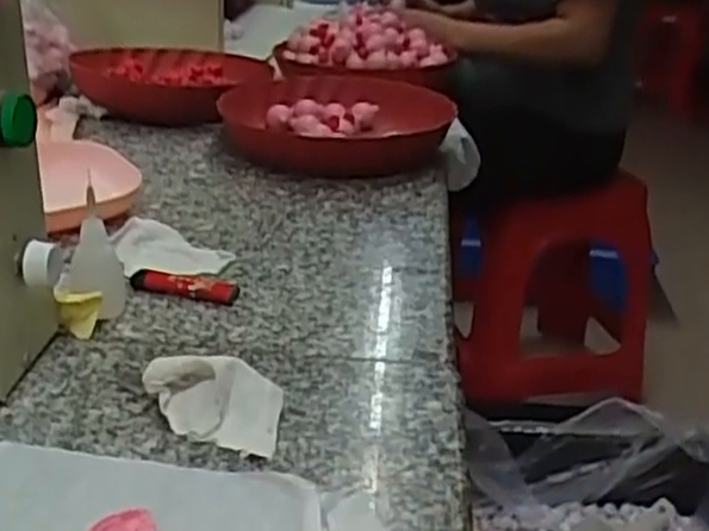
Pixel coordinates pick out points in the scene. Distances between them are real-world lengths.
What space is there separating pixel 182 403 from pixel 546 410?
1.351 metres

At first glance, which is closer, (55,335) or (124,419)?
(124,419)

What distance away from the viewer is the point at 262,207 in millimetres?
787

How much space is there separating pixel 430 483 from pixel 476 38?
3.313ft

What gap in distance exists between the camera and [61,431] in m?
0.455

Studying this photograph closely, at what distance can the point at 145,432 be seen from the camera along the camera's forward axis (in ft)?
1.501

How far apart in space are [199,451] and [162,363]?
54mm

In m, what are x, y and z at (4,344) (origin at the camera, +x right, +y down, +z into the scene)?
(-0.191, 0.043, 0.477)

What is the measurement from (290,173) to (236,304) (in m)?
0.280

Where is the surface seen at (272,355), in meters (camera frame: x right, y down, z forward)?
(-0.051, 0.055, 0.543)

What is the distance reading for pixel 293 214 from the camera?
775 millimetres

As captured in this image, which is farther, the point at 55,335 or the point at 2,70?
the point at 55,335

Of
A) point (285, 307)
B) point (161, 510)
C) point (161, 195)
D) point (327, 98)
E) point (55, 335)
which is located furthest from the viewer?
point (327, 98)

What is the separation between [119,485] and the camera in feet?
1.369

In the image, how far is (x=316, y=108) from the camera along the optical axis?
995 millimetres

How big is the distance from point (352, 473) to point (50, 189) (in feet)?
1.465

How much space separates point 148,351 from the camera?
0.536 meters

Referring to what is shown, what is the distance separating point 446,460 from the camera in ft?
1.474

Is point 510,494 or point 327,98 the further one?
point 510,494

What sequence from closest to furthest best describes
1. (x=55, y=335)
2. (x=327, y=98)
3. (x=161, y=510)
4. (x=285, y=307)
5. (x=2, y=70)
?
1. (x=161, y=510)
2. (x=2, y=70)
3. (x=55, y=335)
4. (x=285, y=307)
5. (x=327, y=98)

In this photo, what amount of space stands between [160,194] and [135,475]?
0.420m

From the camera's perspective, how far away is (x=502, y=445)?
133.7 cm

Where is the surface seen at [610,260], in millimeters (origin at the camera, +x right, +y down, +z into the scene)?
(667, -14, 2321)
